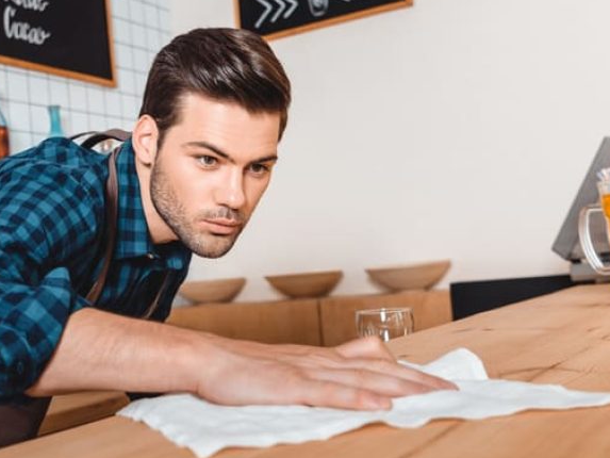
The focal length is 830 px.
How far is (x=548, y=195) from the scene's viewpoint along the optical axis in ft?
9.60

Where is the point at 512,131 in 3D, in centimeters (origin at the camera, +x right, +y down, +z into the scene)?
(71, -33, 298)

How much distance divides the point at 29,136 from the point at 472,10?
1614 mm

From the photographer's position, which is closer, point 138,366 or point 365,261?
point 138,366

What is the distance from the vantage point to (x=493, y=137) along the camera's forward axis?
9.87ft

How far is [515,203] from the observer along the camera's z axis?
297 cm

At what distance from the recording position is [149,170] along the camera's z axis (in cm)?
124

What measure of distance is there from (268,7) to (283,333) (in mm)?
1348

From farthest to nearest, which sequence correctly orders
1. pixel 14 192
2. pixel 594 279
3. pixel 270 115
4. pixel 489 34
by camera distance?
pixel 489 34 > pixel 594 279 > pixel 270 115 > pixel 14 192

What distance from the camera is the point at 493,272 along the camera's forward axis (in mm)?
2991

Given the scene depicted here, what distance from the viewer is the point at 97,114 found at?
304 cm

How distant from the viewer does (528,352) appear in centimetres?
90

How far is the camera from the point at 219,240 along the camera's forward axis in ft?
3.90

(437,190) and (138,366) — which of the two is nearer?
(138,366)

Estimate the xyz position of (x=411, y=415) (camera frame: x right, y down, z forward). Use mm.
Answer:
(68, 120, 547)

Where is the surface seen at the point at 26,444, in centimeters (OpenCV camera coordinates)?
(-18, 14, 52)

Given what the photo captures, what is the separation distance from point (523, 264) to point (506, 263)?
0.18ft

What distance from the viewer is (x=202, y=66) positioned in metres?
1.18

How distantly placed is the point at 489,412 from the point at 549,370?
9.3 inches

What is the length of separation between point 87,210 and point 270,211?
8.00 feet

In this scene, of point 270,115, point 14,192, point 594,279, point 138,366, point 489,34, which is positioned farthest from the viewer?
point 489,34

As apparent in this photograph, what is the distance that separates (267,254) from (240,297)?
0.71 feet

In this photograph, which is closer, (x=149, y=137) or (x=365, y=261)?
(x=149, y=137)
